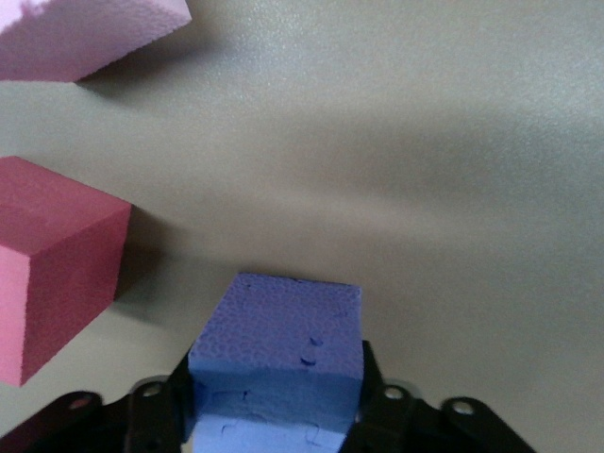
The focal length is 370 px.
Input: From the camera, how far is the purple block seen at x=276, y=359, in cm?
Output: It's roughly 12 cm from the lens.
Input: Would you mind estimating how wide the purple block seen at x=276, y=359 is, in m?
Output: That'd be about 0.06 m.
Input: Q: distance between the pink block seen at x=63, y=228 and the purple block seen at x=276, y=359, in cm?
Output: Straight line: 9 cm.
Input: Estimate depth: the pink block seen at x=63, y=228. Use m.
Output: Depth: 0.13 m.
